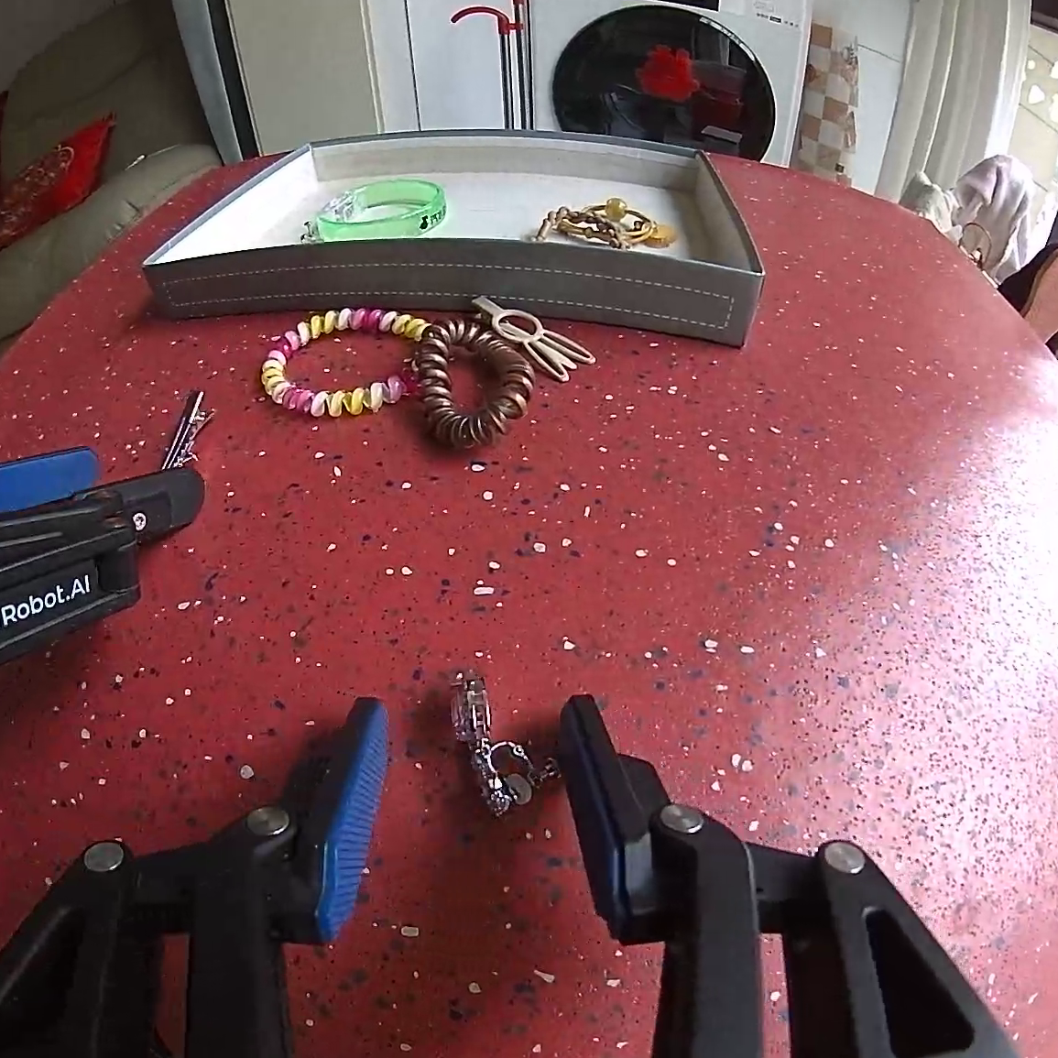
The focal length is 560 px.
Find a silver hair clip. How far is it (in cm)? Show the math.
Location: (503, 768)
Edge pixels: (451, 705), (531, 797)
Span in the image = √((531 - 451)² + (797 - 705)²) = 122 px
Physical span ≈ 2.9 cm
Distance from the camera = focal length × physical span / span in the image = 560 × 2.9 / 122 = 13.3 cm
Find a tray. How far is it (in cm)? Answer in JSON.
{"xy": [244, 256], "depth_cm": 21.0}
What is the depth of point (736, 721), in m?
0.13
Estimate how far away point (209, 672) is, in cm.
14.3
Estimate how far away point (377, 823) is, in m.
0.12
